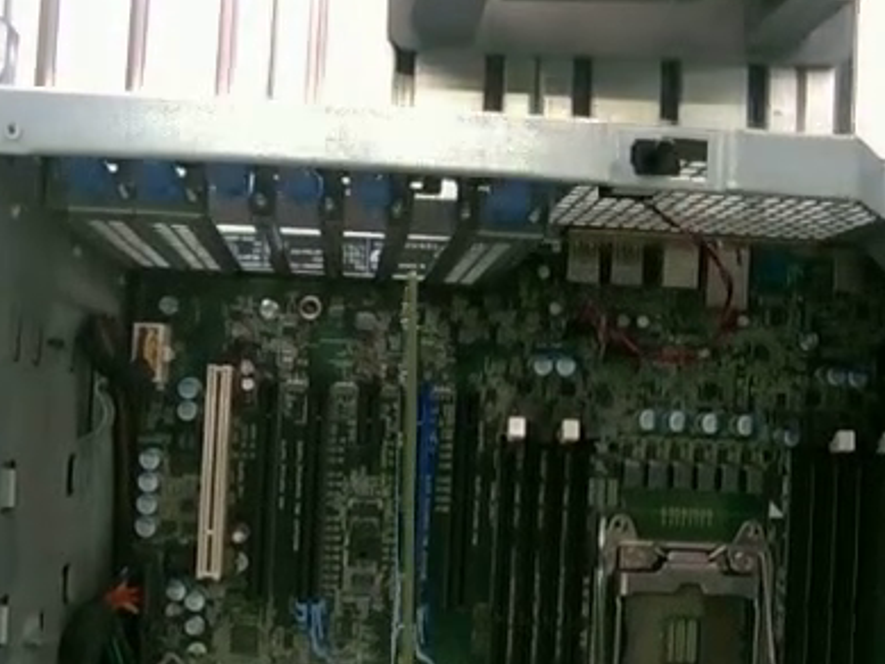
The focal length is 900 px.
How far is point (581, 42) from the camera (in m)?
0.396
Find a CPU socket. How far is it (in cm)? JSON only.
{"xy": [683, 651], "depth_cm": 37.2}
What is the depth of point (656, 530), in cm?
37.5
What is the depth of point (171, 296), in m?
0.373
